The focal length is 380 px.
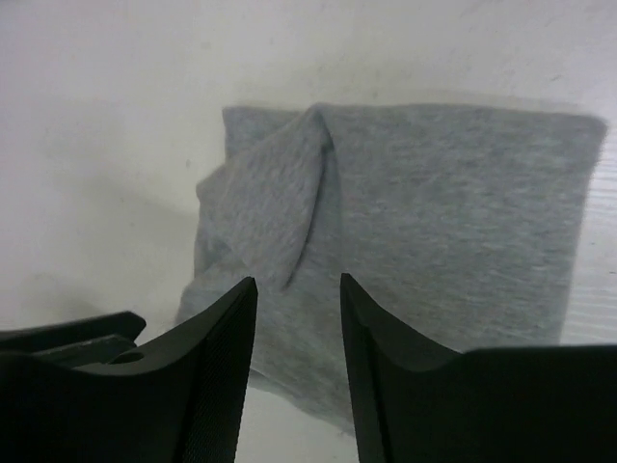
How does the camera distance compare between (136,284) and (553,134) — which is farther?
(136,284)

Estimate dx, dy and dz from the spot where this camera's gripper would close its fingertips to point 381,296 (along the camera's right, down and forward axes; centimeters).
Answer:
(4.1, 1.2, 4.2)

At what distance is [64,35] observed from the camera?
14.11 inches

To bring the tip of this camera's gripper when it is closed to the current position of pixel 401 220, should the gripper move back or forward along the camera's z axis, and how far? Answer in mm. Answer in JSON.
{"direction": "forward", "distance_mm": 31}

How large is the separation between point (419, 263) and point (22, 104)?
1.445ft

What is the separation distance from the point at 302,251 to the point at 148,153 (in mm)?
171

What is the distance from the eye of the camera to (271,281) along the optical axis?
0.706 ft

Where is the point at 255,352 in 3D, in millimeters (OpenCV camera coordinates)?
(-32, 70, 226)

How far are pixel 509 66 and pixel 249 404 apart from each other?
0.853ft

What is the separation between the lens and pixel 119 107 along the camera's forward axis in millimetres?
323

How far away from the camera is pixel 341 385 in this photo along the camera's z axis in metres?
0.200

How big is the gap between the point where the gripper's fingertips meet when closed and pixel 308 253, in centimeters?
7.0

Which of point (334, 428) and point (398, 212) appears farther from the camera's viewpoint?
point (334, 428)

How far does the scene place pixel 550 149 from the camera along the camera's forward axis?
152 millimetres

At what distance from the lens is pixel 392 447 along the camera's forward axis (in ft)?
0.209

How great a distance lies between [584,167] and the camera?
159mm

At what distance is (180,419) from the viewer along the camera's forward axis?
0.063 metres

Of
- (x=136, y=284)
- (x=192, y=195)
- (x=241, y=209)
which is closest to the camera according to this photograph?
(x=241, y=209)

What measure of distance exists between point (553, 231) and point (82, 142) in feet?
1.230

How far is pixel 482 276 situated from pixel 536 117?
2.80 inches

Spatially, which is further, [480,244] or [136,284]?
[136,284]

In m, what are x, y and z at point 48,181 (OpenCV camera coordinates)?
(-0.261, -0.053, 0.374)

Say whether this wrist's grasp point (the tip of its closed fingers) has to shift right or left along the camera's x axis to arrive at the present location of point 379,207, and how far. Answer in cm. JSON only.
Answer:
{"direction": "right", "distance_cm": 3.8}

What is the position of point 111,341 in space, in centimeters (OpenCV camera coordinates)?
(-9.3, 5.0, 17.5)

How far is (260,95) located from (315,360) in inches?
6.82

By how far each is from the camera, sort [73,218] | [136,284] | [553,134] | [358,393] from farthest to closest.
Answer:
[73,218] → [136,284] → [553,134] → [358,393]

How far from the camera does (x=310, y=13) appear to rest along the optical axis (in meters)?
0.237
